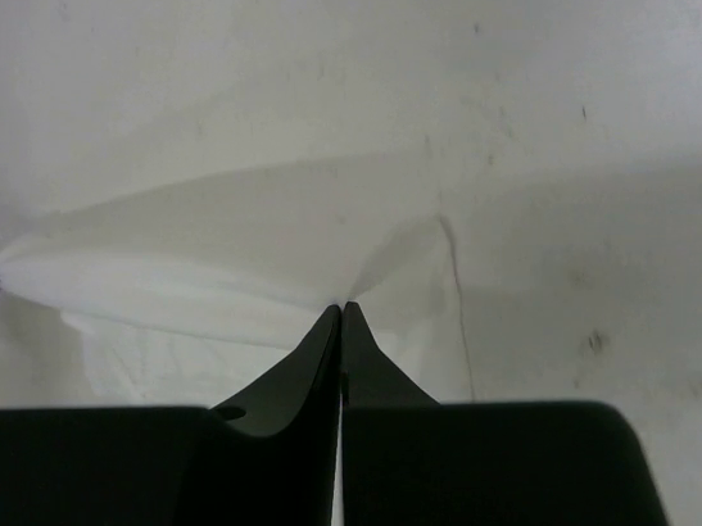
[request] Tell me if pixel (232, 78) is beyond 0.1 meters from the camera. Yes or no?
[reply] yes
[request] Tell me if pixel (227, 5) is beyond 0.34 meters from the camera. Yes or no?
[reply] no
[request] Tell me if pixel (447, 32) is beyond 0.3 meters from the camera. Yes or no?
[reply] no
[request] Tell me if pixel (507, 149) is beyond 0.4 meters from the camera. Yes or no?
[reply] no
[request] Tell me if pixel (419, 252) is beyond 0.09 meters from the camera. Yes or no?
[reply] yes
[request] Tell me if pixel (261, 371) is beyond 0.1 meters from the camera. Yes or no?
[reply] yes
